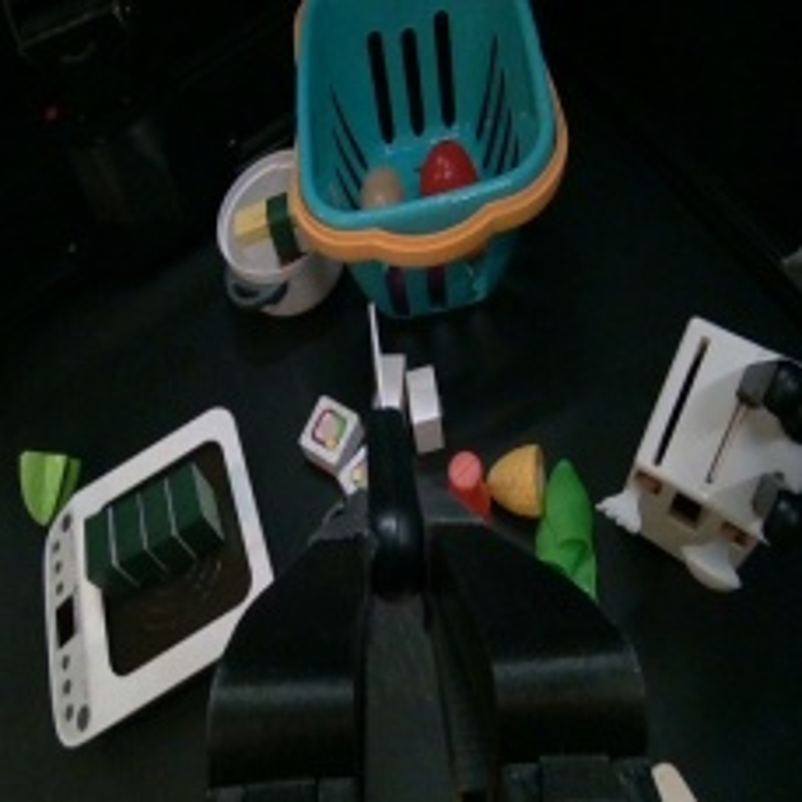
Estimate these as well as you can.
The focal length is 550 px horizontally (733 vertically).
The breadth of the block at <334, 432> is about 3.9 centimetres.
